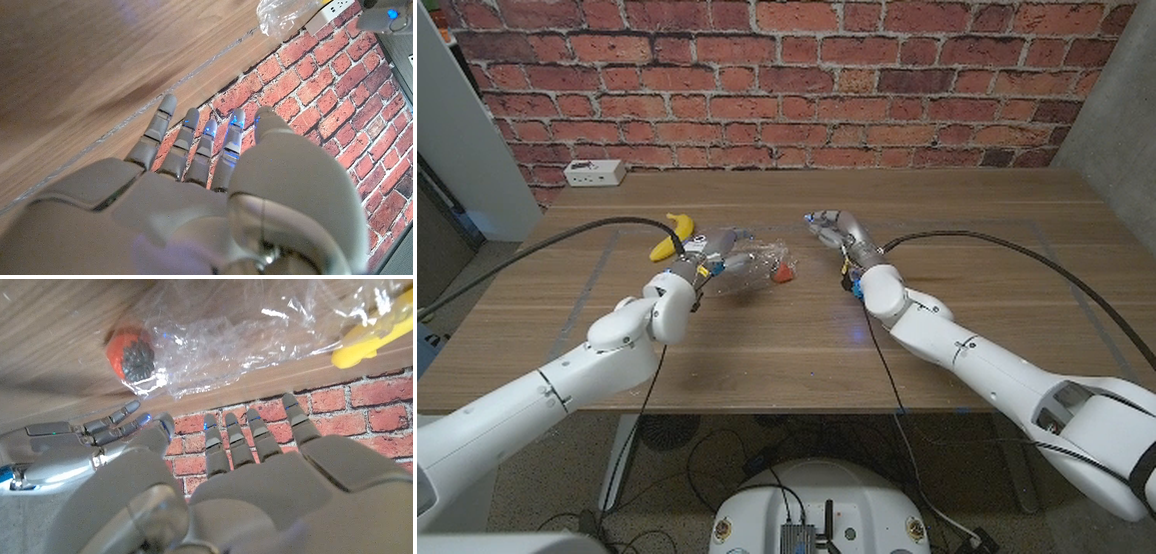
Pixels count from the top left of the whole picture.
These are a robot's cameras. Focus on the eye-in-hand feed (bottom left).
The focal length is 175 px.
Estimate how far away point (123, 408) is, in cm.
30.6
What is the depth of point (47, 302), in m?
0.124
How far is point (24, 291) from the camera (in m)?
0.114
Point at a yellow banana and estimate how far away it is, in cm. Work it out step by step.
Location: (403, 314)
Edge pixels: (393, 304), (410, 330)
Span in pixels = √((410 - 393)² + (330 - 304)²) = 31 px
Actual span ≈ 3.1 cm
Distance from the camera = focal length · actual span / span in pixels = 175 · 3.1 / 31 = 17.5 cm
